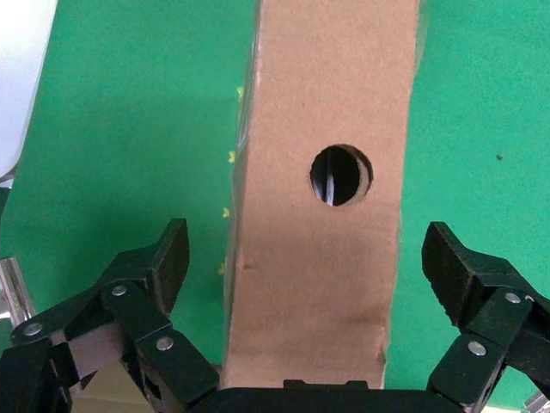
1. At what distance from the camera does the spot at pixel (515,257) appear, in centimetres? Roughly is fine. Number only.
37
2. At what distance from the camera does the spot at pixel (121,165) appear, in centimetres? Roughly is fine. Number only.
36
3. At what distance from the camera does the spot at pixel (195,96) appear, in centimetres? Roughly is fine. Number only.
36
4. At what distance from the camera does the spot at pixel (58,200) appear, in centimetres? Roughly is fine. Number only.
36
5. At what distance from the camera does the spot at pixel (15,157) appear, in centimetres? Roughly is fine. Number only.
36
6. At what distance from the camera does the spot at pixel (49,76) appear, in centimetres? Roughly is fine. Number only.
35
